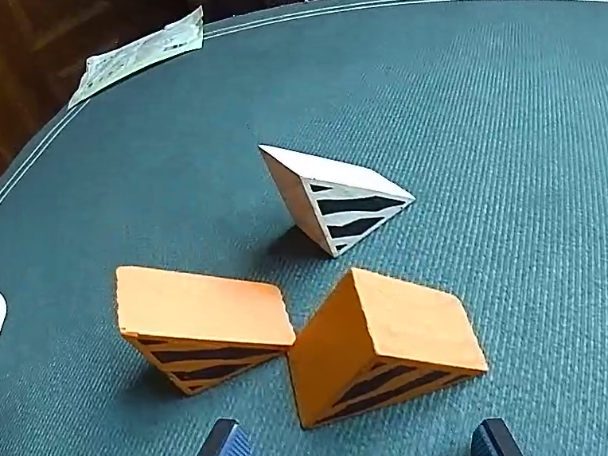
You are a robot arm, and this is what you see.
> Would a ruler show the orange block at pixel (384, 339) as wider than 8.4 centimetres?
Nope.
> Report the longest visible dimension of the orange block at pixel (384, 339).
5.6 centimetres.
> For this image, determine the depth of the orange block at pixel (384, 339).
12.3 centimetres.
